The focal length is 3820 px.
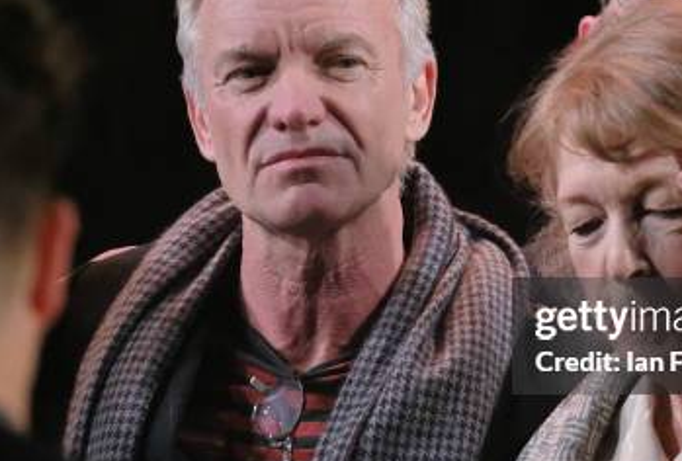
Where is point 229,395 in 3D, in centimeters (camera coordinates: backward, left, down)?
(-509, 15, 22)

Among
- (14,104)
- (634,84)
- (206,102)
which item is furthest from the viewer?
(206,102)

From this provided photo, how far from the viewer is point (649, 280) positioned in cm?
447

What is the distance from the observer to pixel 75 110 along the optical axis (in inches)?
120

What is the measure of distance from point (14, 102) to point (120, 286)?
2.46 meters

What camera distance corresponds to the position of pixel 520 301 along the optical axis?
514 cm

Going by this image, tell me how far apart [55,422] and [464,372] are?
605 millimetres

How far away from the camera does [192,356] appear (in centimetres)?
515

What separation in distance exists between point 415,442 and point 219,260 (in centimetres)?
56

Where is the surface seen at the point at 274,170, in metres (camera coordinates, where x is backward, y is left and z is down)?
(-5.05, 0.09, -0.08)

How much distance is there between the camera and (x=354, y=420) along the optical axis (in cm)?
488

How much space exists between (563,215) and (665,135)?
9.9 inches

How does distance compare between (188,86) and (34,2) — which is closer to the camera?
(34,2)

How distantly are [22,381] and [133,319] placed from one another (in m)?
2.28

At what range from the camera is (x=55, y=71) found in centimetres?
298

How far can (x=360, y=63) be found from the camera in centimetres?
512

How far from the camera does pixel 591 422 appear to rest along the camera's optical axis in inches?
182

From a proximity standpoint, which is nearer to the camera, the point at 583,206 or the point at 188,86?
the point at 583,206

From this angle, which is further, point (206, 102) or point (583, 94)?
point (206, 102)

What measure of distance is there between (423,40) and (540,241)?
15.0 inches

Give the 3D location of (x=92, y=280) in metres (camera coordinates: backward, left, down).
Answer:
(-5.48, 0.35, 0.07)

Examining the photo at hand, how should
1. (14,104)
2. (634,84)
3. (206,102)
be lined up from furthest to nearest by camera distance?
(206,102), (634,84), (14,104)

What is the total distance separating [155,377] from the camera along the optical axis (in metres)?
5.07
